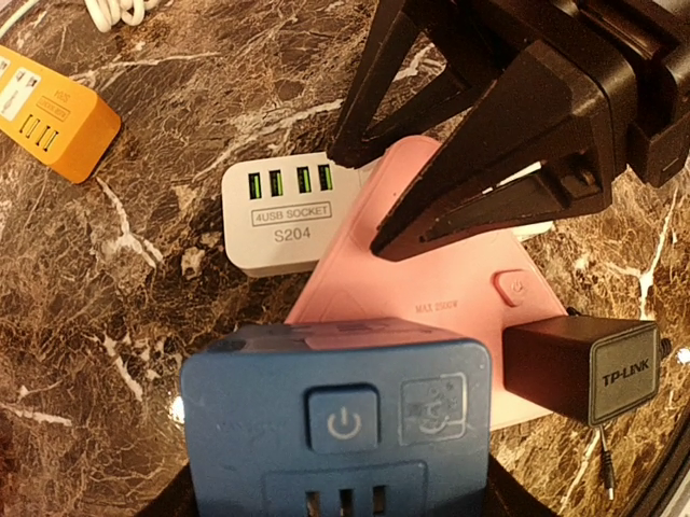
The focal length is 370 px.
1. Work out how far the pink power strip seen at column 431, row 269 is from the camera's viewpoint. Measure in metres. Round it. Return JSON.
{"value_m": 0.13}
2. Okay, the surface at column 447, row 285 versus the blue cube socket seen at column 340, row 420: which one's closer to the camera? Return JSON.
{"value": "blue cube socket seen at column 340, row 420"}
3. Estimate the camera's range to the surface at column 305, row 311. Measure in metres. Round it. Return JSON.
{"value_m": 0.12}
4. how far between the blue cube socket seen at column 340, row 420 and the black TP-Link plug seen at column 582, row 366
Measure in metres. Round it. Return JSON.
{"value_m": 0.07}
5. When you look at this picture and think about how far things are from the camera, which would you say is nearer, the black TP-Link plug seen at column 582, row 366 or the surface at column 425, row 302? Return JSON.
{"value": "black TP-Link plug seen at column 582, row 366"}
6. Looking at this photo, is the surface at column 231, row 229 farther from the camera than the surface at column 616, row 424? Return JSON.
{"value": false}
